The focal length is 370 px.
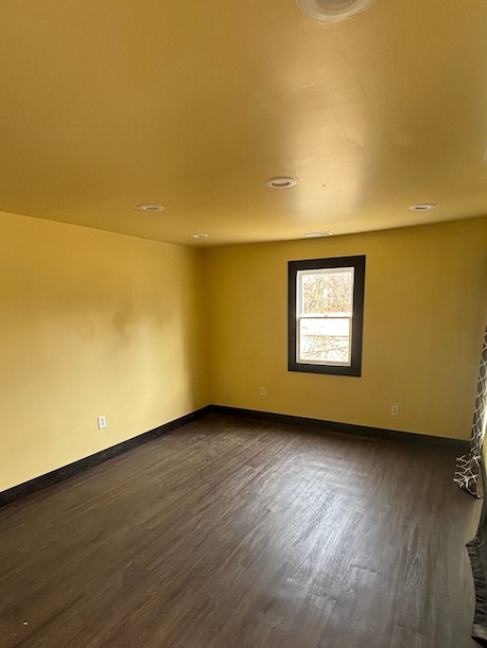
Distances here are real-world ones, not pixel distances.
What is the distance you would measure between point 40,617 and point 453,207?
3.97 m

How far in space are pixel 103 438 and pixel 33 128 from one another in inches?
119

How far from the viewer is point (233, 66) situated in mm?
1265

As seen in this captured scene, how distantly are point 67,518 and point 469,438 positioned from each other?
3856 millimetres

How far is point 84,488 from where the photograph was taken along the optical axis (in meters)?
3.25

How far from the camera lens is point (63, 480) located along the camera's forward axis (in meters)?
3.41

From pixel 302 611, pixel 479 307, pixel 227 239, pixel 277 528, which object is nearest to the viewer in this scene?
pixel 302 611

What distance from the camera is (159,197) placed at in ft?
8.91

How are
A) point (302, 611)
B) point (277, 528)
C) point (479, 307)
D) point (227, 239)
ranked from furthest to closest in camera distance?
1. point (227, 239)
2. point (479, 307)
3. point (277, 528)
4. point (302, 611)

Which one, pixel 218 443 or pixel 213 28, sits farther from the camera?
pixel 218 443

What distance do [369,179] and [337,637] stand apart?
2.55 meters

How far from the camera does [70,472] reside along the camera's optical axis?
11.5 feet

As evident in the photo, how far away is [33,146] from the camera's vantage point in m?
1.87

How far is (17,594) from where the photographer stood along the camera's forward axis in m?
2.01

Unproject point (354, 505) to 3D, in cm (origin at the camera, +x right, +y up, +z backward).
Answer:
(90, -146, -277)

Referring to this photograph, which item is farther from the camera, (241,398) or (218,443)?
(241,398)

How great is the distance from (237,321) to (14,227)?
109 inches

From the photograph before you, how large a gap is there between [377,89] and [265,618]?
2.40 meters

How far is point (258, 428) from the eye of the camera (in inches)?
186

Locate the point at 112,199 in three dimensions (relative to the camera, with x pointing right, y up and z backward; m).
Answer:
(-0.91, 0.85, -2.78)

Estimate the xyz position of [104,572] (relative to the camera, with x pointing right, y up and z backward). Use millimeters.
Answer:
(-851, -1536, -2150)

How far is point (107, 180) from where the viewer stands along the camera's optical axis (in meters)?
2.37

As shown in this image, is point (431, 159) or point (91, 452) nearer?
point (431, 159)
